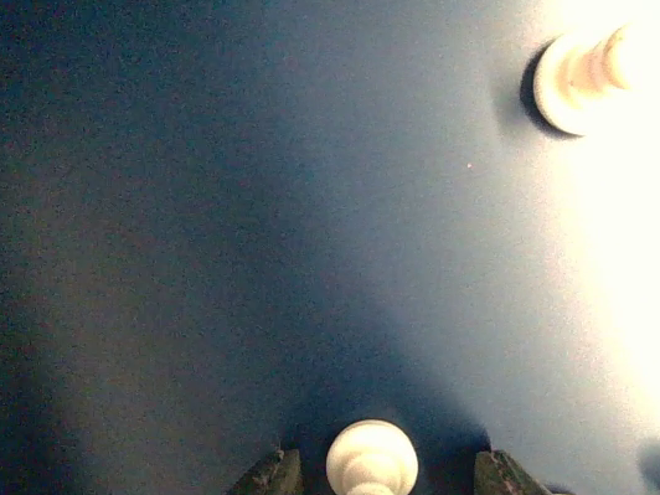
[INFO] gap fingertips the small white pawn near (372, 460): 1 centimeter.
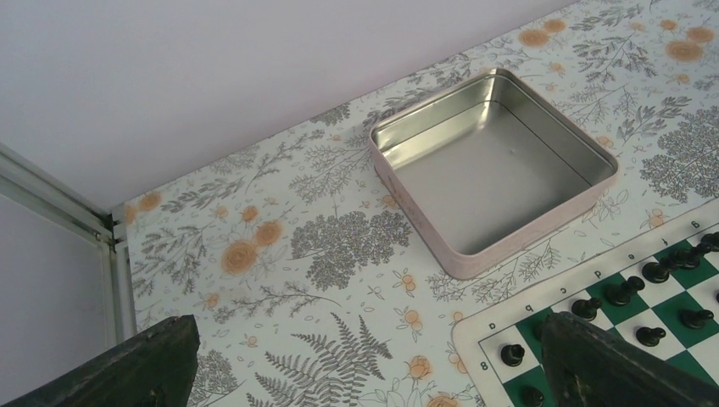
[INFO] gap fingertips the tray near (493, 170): 36 centimeters.
